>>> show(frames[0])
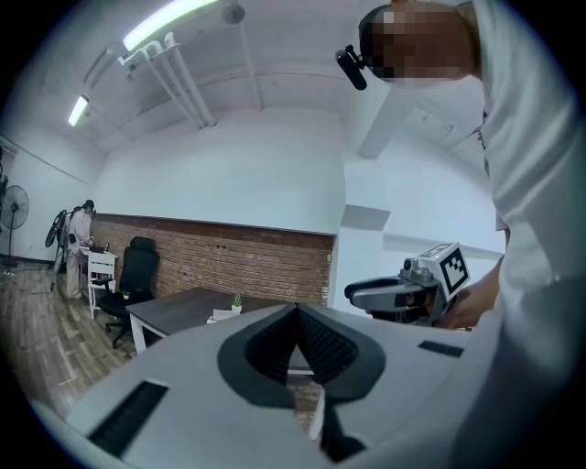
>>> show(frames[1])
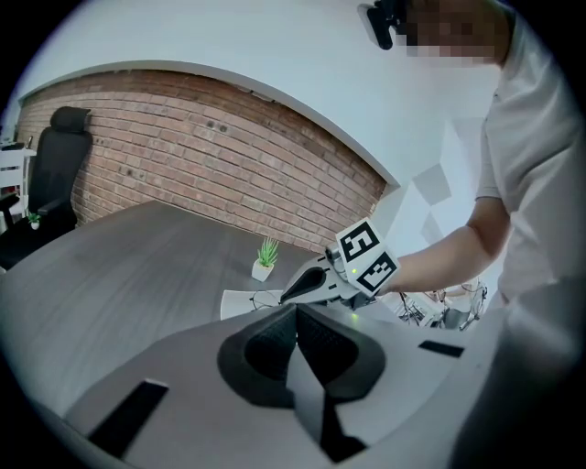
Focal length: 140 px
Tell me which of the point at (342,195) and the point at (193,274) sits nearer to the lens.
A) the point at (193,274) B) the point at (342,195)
A
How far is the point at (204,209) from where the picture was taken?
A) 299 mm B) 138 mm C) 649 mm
C
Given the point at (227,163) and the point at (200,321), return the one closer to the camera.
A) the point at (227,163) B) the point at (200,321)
B
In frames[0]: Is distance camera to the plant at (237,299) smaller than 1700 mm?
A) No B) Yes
B
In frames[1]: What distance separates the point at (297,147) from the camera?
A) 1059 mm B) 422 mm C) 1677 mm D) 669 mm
D
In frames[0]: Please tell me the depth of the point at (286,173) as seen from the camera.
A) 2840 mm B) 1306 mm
B
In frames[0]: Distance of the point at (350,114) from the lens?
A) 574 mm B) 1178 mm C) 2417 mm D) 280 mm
B
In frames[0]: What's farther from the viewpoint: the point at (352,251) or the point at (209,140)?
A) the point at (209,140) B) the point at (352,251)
A
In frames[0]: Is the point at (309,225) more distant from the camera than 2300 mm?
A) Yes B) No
B
